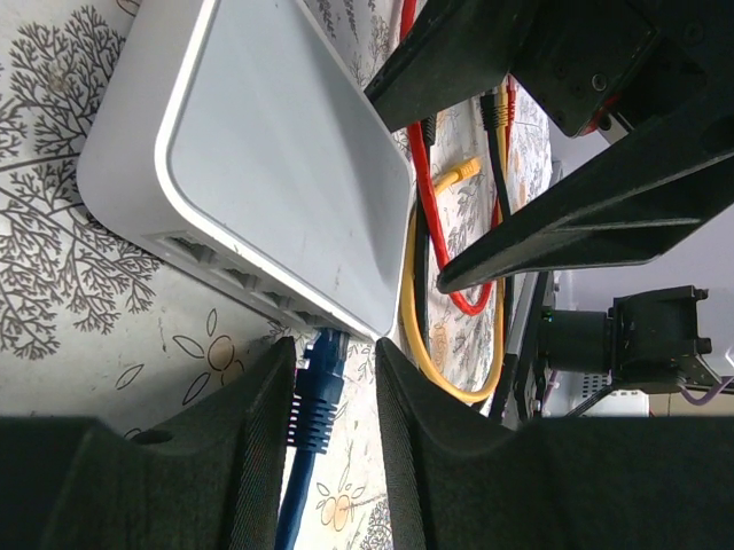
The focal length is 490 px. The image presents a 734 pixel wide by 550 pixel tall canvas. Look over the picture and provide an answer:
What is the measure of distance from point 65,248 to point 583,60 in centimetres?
16.6

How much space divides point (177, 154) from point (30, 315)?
0.130 ft

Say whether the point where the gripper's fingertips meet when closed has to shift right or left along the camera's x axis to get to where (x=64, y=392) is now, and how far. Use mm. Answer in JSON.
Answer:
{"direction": "left", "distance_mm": 47}

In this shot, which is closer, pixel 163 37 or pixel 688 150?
pixel 163 37

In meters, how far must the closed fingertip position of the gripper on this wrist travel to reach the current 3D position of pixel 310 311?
0.022

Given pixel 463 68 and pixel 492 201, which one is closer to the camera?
pixel 463 68

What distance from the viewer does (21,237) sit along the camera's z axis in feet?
0.272

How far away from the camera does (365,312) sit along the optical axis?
0.142 meters

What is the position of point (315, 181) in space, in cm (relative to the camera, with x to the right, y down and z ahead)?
(-1.3, -2.3, 12.2)

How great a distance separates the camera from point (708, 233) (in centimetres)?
70.1

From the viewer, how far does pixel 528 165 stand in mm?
500

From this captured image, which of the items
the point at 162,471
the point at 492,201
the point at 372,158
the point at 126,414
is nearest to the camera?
the point at 162,471

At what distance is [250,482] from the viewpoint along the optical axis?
7.9 centimetres

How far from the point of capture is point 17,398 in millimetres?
82

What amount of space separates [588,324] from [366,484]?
1.183ft

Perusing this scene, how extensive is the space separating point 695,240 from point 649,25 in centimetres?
68.4

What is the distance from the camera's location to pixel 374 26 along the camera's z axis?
20.4 centimetres

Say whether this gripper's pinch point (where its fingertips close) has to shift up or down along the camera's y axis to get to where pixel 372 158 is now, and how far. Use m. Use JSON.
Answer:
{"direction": "up", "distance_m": 0.056}

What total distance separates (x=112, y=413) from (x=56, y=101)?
0.062m

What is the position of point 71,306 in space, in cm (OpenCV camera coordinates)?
(-5.7, 0.6, 9.1)

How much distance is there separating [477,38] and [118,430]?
0.520 ft

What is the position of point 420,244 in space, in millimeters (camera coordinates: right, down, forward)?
(24, -14, 223)

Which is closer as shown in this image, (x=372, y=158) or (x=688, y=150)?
(x=688, y=150)

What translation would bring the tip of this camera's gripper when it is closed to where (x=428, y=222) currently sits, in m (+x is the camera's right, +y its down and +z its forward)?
(0.037, -0.044, 0.073)

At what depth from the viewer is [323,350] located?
14.0cm

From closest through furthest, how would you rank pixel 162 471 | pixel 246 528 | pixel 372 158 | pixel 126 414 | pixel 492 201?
1. pixel 162 471
2. pixel 246 528
3. pixel 126 414
4. pixel 372 158
5. pixel 492 201

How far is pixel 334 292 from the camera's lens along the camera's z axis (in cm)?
12.8
